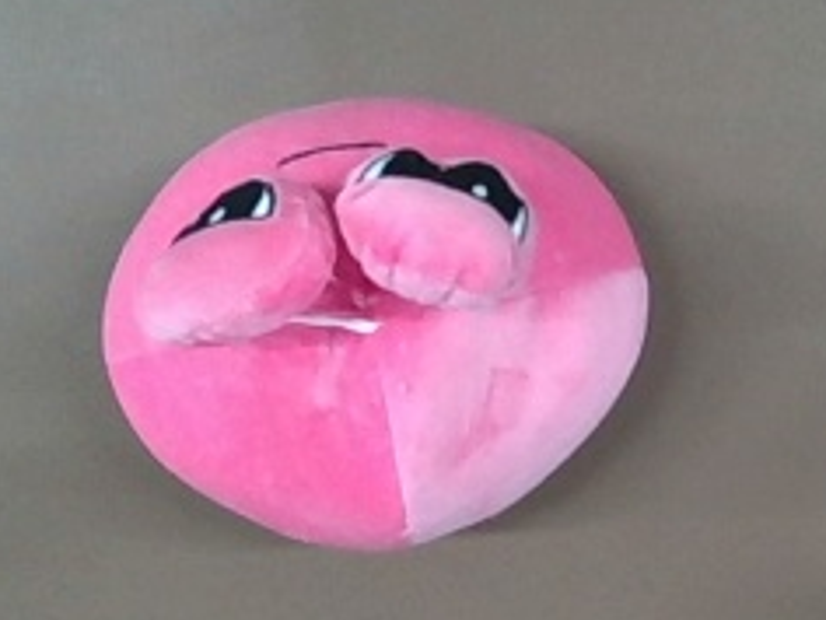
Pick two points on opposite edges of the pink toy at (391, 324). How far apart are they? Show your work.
Real span ≈ 16.7 cm
Edges: (151, 204), (595, 426)
Span in the image = √((595 - 151)² + (426 - 204)²) = 496 px
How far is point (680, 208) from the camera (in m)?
0.535
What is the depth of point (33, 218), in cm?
54.3
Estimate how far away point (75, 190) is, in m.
0.541
